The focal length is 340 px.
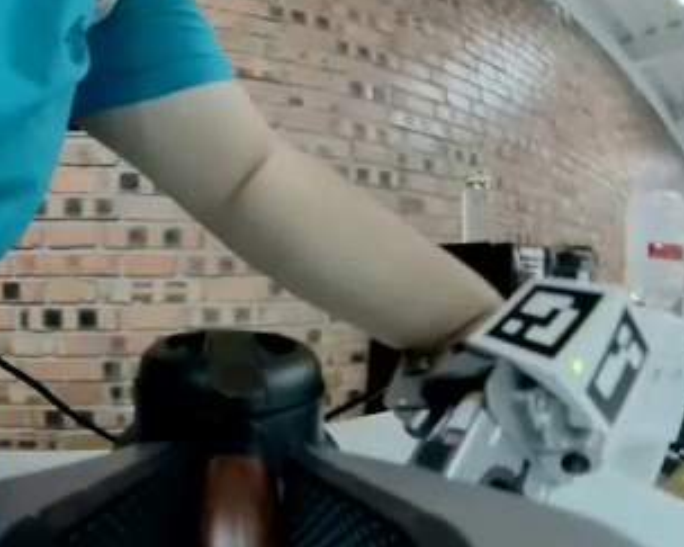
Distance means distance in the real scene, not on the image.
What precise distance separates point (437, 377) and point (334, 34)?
0.964 m

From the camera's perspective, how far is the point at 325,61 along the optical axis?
83.6 centimetres

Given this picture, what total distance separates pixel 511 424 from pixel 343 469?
0.124m

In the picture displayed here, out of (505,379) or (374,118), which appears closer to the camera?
(505,379)

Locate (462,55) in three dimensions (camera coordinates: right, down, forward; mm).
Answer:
(459, -752, 1115)

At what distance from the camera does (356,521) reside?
0.069 metres

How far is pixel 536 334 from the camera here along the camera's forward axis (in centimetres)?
17.5

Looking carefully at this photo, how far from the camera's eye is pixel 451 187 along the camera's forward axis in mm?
1086

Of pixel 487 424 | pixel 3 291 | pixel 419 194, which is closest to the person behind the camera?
pixel 487 424

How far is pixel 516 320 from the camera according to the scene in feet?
0.633

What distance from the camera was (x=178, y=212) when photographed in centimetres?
67.0

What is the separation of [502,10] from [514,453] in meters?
1.756

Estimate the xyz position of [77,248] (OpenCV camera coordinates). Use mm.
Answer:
(-539, -57, 558)

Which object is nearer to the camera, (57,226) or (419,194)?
(57,226)

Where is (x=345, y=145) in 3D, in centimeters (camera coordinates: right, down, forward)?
(1.8, -33.3, 87.7)

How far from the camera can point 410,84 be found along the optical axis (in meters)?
0.989

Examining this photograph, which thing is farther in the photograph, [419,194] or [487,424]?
[419,194]

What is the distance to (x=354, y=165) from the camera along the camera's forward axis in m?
0.894

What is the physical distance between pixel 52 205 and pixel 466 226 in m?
0.913

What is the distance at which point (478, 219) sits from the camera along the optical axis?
79.1 centimetres

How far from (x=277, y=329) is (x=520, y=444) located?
2.271ft

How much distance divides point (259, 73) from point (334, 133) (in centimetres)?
24.0

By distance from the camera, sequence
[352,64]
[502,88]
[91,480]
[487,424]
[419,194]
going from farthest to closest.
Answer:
[502,88] > [419,194] > [352,64] > [487,424] > [91,480]
